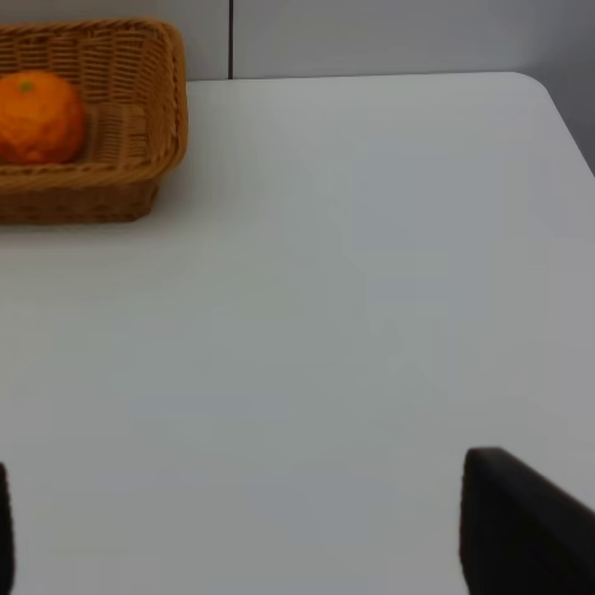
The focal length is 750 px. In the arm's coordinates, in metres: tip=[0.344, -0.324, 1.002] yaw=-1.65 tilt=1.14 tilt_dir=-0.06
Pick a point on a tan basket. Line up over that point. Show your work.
Tan basket: pixel (1, 205)
Spot straight below the gripper: below the image
Gap right in the image: about -0.143 m
Gap up in the image: about 0.344 m
Image right, in the arm's axes = (cos(yaw), sin(yaw)) = (cos(-1.65), sin(-1.65)) = (-0.079, -0.997)
Image up, in the arm's axes = (-sin(yaw), cos(yaw)) = (0.997, -0.079)
Move = gap right * image right + gap up * image up = -0.143 * (-0.079, -0.997) + 0.344 * (0.997, -0.079) = (0.354, 0.115) m
Target = tip + move = (0.344, -0.324) + (0.354, 0.115) = (0.698, -0.209) m
Length of the move = sqrt(0.354^2 + 0.115^2) = 0.372 m
Already lined up (within 0.02 m)? 0.372 >= 0.02, so no
